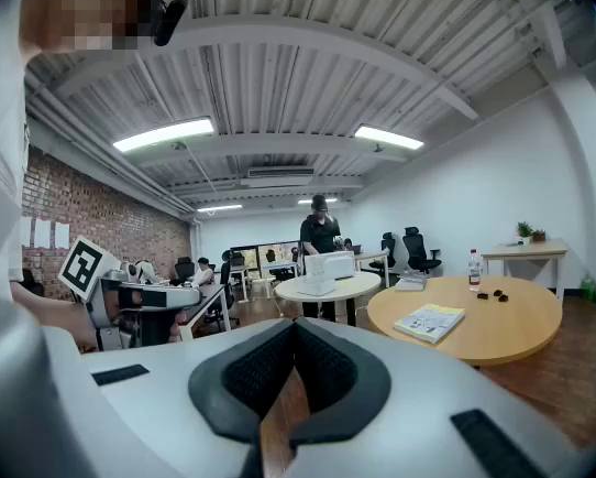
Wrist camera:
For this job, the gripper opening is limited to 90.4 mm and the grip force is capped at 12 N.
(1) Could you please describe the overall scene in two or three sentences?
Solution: This is a wide-angle view of an indoor workspace with a brick wall on the left, white walls elsewhere and a ribbed ceiling with bright lights. Round tables, desks and black office chairs fill the room, and a person in dark clothing stands near the middle. Gripper jaws with dark pads appear in the foreground.
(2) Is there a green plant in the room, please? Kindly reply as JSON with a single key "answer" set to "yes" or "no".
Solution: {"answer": "yes"}
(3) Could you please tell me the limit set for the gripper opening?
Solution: 90.4 mm
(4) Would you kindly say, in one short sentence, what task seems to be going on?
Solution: Someone seems to be using hand-held grippers near a round table, but the exact task isn't clear.
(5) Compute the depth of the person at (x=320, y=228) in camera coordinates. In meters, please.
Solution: The distance between the lens and the person at (x=320, y=228) is 1.78m.
